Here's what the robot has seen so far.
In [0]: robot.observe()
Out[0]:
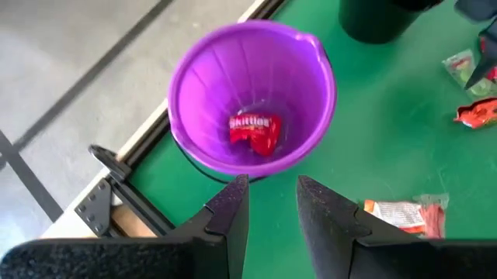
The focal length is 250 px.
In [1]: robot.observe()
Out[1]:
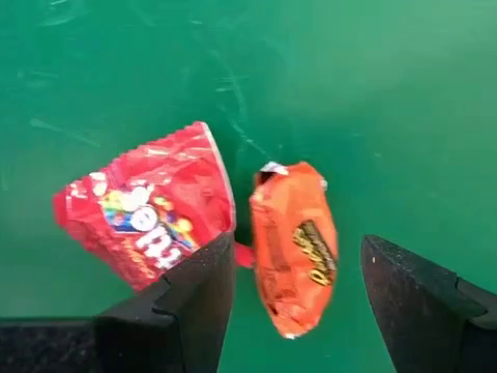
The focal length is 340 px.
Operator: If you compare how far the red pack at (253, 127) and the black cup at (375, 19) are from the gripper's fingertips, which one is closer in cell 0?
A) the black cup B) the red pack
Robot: B
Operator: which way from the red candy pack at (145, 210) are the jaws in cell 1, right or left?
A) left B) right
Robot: B
